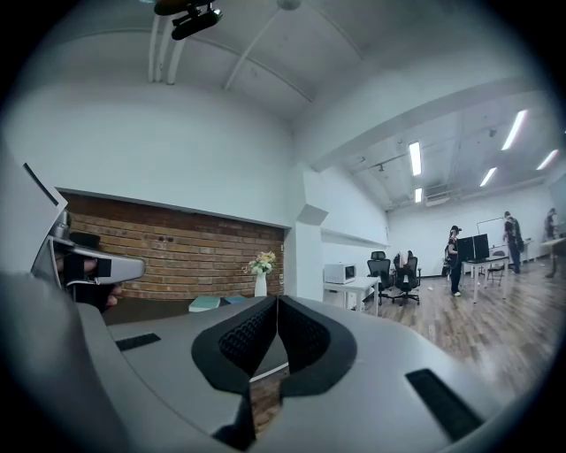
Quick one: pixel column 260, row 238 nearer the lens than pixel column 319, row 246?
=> yes
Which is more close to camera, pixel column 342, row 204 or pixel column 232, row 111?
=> pixel column 232, row 111
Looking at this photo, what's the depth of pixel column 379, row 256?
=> approximately 2.38 meters
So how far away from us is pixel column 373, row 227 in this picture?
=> approximately 3.06 meters
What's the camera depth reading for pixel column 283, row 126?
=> approximately 1.49 meters
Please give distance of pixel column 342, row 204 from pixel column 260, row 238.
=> approximately 1.59 meters
